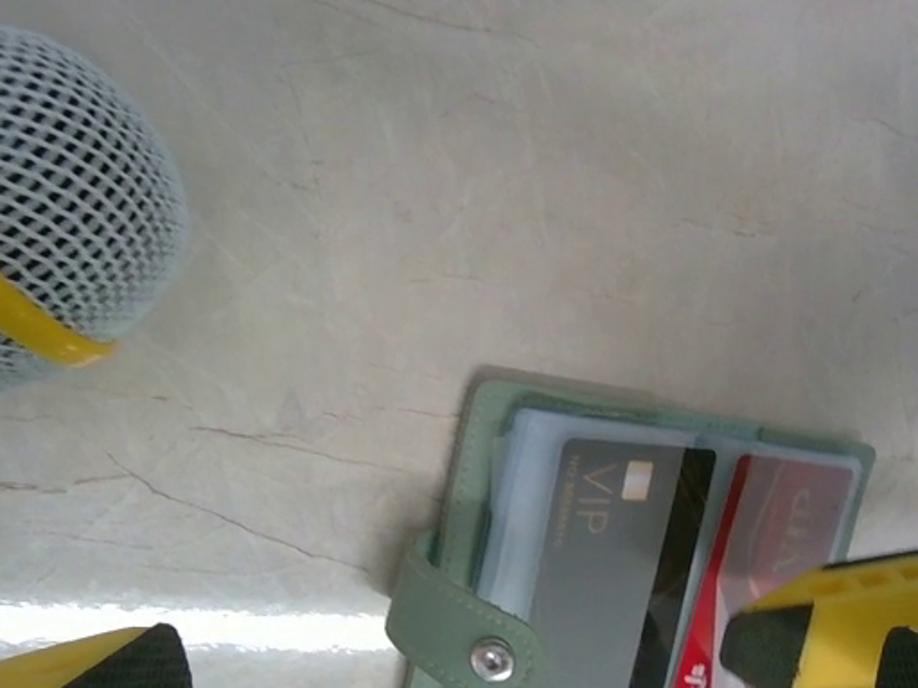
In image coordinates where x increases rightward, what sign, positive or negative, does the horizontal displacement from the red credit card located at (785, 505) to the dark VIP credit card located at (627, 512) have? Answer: Negative
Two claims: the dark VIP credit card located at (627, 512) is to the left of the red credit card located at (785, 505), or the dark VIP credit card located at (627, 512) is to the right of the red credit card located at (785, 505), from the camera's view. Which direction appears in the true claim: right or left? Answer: Left
